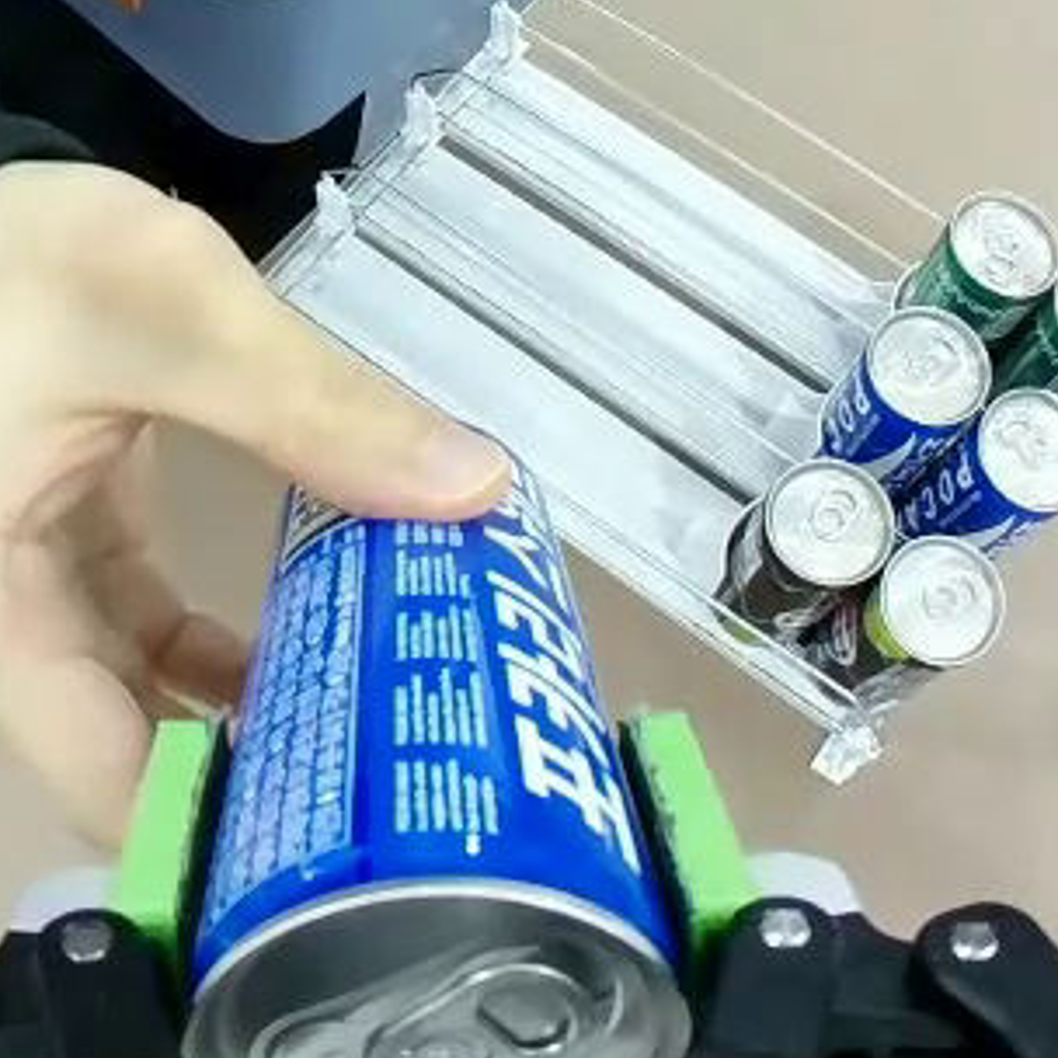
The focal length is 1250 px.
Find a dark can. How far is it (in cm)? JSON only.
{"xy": [812, 537], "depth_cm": 46.3}
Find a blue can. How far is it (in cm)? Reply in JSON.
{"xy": [920, 381], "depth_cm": 46.8}
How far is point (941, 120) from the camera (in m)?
0.682
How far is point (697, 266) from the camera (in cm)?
64.2
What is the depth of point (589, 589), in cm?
58.3
